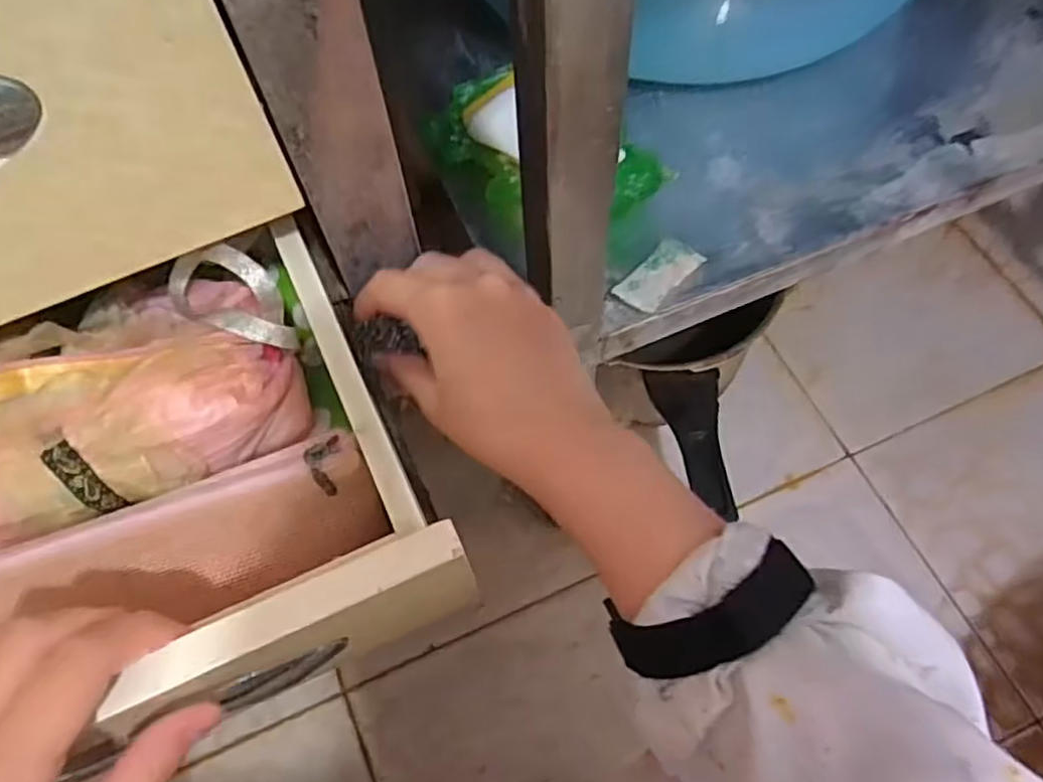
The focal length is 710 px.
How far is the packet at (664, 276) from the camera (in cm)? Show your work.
Edge pixels: (626, 306), (689, 246)
Real size ~ 5.0 cm
Apparent size = sqrt((689 - 626)**2 + (306 - 246)**2) = 87 px
Distance from the camera = focal length * real size / apparent size = 710 * 5.0 / 87 = 40.8 cm
